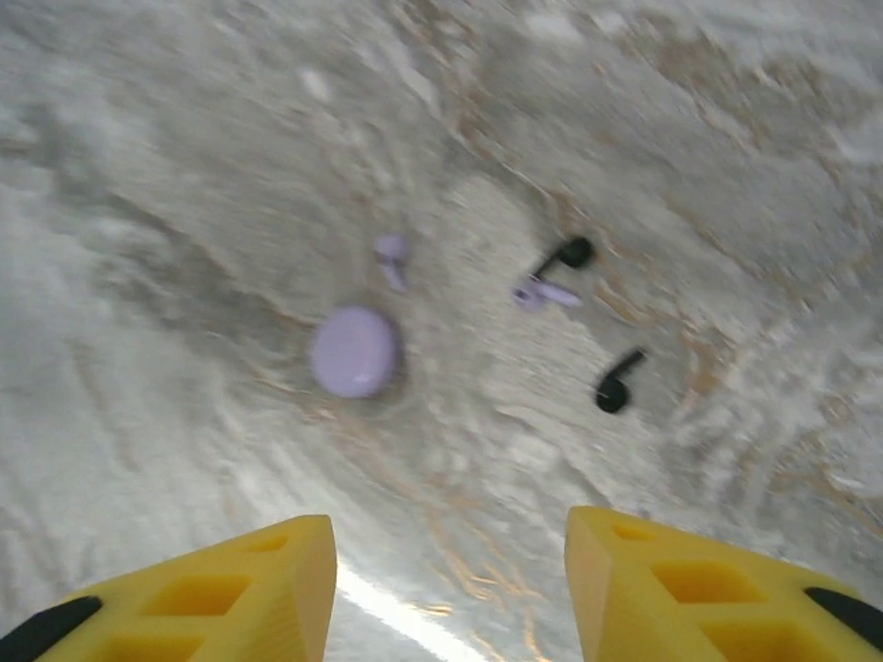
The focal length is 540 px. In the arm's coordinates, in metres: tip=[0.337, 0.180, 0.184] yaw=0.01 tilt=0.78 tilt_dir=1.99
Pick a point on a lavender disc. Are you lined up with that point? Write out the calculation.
Lavender disc: pixel (355, 350)
Going straight down, the gripper lands at: (585, 492)
Gap right in the image: about -0.109 m
Gap up in the image: about 0.072 m
Image right, in the arm's axes = (cos(yaw), sin(yaw)) = (cos(0.01), sin(0.01)) = (1.000, 0.010)
Image up, in the arm's axes = (-sin(yaw), cos(yaw)) = (-0.010, 1.000)
Move = gap right * image right + gap up * image up = -0.109 * (1.000, 0.010) + 0.072 * (-0.010, 1.000) = (-0.110, 0.071) m
Goal = tip + move = (0.337, 0.180) + (-0.110, 0.071) = (0.227, 0.251) m
Length of the move = sqrt((-0.110)^2 + 0.071^2) = 0.131 m
Lined up (within 0.02 m)? 0.131 >= 0.02, so no
